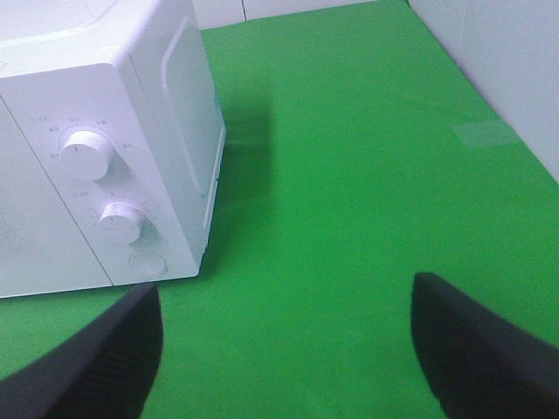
Prompt: Tell me the distance from the viewpoint to the surface at (327, 252).
Response: About 18.7 in

Prompt: For this image, determine the depth of the surface at (475, 80).
Response: About 27.0 in

Prompt: Say whether the surface at (514, 97) is located less than 40 in from the camera that shot this.
Response: Yes

Prompt: Give me the range from the camera to the pale wall near (507, 61).
Response: About 23.2 in

Prompt: Could you estimate how far the surface at (417, 18) is from the camera?
Response: About 37.0 in

Prompt: Measure how far the pale wall near (507, 61) and the surface at (400, 112) are from each other.
Response: About 6.1 in

Prompt: Can you tell how much farther the camera is from the surface at (400, 112) than from the surface at (257, 186)?
Response: About 3.9 in

